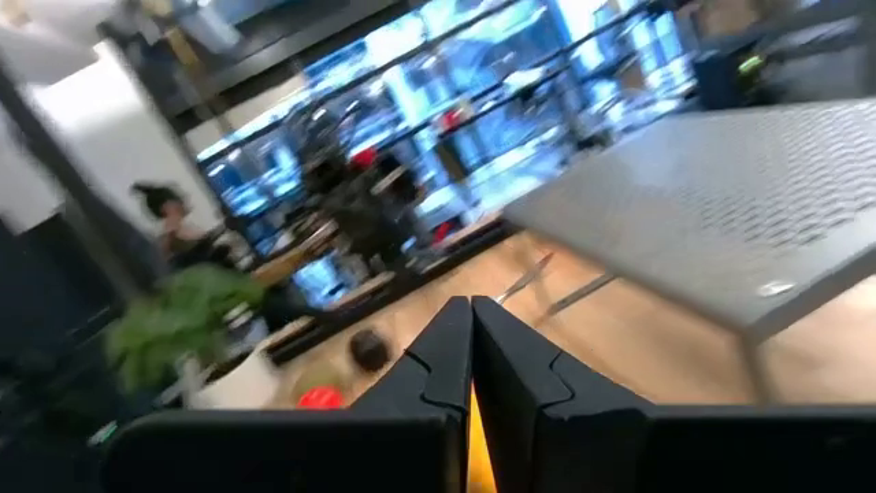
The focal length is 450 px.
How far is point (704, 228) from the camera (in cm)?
25.2
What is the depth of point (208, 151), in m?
3.37
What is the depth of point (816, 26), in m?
2.66
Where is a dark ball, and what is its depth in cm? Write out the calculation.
Location: (370, 348)
Edge pixels: (356, 363), (381, 338)
Apparent size = √((381 − 356)² + (363 − 338)²) = 35 px
Actual size ≈ 4.5 cm
Depth = focal length × actual size / apparent size = 450 × 4.5 / 35 = 57.9 cm
